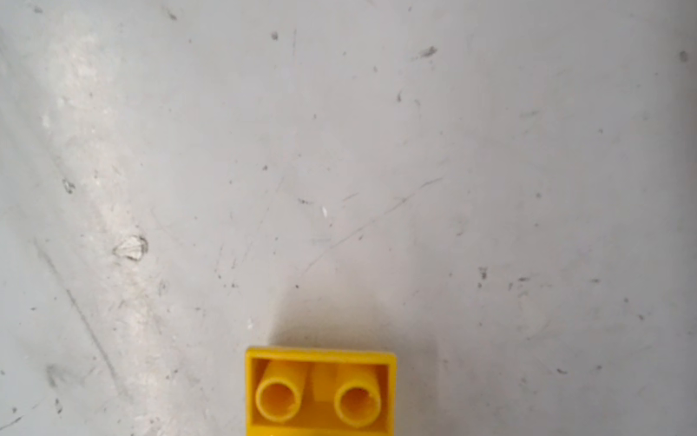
Q: What's the depth of pixel (609, 307) in this frame?
A: 5.3 inches.
Q: Range to pixel (476, 379)?
A: 5.4 inches.
Q: Depth to pixel (620, 393), please.
A: 5.4 inches.
Q: Who's closer to the camera, pixel (548, 355) or pixel (277, 404)?
A: Pixel (277, 404).
Q: Tell me the distance between pixel (277, 404) and pixel (609, 307).
A: 3.0 inches.
